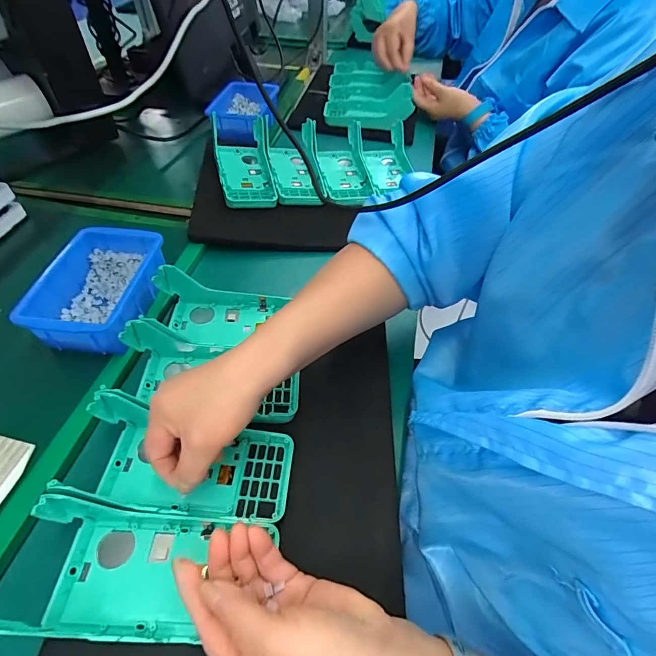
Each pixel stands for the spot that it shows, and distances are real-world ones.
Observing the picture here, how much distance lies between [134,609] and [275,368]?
19.5 cm

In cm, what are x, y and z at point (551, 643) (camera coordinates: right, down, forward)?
(13.1, 18.5, 23.0)

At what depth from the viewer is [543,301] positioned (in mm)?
246

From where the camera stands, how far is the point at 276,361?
0.937ft

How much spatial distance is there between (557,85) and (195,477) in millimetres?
789

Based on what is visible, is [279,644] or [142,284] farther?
[142,284]

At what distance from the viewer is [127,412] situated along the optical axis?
34.9 centimetres

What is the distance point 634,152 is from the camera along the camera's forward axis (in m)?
0.209

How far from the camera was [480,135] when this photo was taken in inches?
29.64

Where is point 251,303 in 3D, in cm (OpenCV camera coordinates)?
(-8.8, -2.9, 45.3)

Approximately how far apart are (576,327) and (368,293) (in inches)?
5.85

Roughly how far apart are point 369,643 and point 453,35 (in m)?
1.088

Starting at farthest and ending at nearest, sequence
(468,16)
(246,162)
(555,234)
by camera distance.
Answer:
1. (468,16)
2. (246,162)
3. (555,234)

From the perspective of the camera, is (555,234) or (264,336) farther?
(264,336)

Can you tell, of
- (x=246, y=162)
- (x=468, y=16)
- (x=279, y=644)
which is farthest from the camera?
(x=468, y=16)

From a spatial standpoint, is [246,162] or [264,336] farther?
[246,162]

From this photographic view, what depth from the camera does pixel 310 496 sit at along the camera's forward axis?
0.352 meters

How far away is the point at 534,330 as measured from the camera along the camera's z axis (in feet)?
0.828

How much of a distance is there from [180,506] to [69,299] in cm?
27.0

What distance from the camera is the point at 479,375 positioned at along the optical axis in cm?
31.6

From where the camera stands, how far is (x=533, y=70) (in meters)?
0.682

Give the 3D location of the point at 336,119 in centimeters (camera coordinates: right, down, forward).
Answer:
(1.7, -40.3, 75.8)

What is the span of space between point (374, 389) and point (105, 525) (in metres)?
0.254
